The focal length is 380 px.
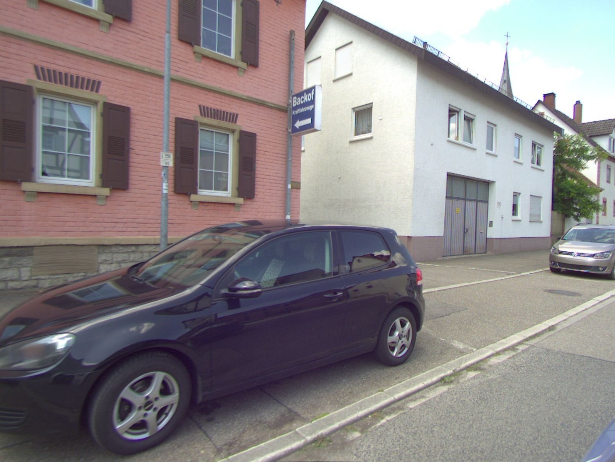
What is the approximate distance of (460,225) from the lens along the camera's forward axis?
53.6ft

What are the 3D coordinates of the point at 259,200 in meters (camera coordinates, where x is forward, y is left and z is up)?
(9.54, 1.19, 0.75)

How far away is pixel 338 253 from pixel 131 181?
551cm

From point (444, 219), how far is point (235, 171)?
9261 millimetres

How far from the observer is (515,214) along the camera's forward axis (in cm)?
1932

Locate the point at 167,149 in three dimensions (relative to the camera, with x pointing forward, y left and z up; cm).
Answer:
(800, 290, 162)

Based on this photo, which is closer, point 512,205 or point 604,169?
point 512,205

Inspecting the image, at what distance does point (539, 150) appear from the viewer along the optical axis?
21.4 metres

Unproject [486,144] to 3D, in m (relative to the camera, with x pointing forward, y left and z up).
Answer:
(16.85, -8.07, 3.76)

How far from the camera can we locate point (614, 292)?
28.6ft

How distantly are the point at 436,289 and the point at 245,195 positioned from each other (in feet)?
15.7

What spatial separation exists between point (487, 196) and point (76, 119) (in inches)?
661

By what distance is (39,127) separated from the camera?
675 cm

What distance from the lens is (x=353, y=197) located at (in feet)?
51.9

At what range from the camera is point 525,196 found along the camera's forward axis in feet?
65.3

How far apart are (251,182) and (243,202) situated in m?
0.50

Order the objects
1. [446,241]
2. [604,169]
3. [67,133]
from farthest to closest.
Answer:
[604,169] → [446,241] → [67,133]

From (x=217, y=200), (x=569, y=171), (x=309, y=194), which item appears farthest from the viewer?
(x=569, y=171)

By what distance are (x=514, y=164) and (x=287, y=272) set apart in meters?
18.5

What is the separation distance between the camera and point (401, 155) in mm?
13883

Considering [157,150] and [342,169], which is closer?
[157,150]

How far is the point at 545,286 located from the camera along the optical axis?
362 inches

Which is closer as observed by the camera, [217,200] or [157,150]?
[157,150]
